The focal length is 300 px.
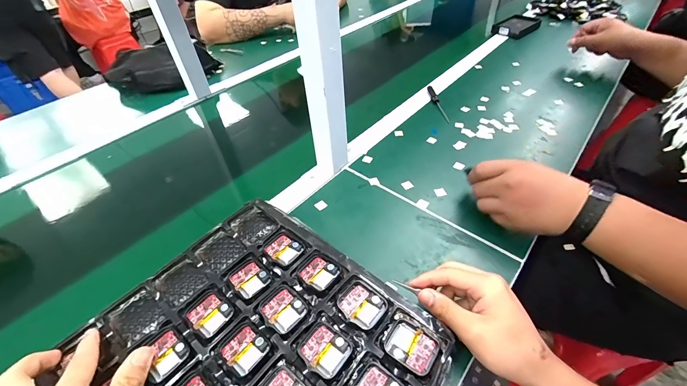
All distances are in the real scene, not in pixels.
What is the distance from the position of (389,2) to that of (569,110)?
1211mm

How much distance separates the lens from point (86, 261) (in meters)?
1.088

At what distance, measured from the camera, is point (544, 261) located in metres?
0.510

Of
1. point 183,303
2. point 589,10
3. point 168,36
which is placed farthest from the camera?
point 589,10

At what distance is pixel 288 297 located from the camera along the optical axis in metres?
0.307

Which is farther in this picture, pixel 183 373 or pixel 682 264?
pixel 682 264

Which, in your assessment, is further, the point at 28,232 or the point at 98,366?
the point at 28,232

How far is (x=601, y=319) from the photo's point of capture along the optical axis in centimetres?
51.0

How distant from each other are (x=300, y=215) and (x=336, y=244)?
0.248ft

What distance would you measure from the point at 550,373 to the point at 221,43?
3.757 ft

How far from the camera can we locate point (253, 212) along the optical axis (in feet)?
1.299

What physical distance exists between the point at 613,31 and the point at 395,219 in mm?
717

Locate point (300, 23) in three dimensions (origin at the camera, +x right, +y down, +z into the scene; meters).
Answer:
(-0.051, -0.204, 0.366)

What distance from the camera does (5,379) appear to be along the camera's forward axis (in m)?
0.230

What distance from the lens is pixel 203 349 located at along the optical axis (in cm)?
27.8

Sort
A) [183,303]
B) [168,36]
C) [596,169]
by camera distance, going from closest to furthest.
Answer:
[183,303] < [596,169] < [168,36]

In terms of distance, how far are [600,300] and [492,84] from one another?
0.485 m

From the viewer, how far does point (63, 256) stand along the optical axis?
1035mm

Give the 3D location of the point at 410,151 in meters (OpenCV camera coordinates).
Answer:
(0.126, -0.077, 0.570)

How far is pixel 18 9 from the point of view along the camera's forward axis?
1.695 meters

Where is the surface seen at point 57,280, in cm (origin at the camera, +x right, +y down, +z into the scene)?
(-96.4, 29.5, 102.6)

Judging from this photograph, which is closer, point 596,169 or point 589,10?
point 596,169

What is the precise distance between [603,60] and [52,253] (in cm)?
173.7
